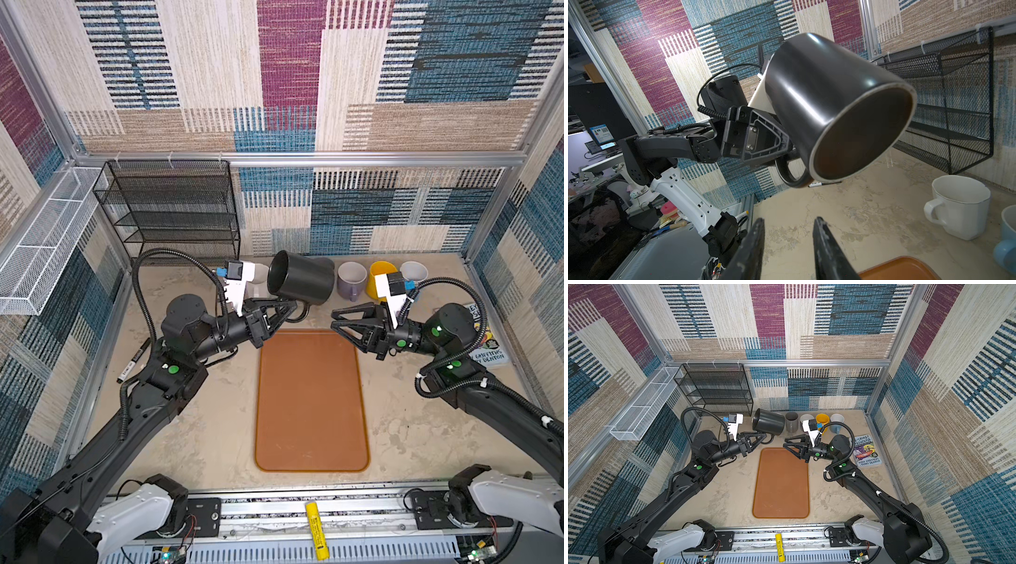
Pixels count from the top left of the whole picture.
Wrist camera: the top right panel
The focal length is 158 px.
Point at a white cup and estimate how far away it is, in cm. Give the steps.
Pixel: (957, 205)
Edges: (949, 233), (968, 177)
Span in the image = √((968 − 949)² + (233 − 177)²) = 59 px
Actual span ≈ 12.7 cm
Depth = focal length × actual span / span in the image = 158 × 12.7 / 59 = 34.0 cm
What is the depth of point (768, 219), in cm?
61.2
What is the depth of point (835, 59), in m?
0.099
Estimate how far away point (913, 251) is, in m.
0.362
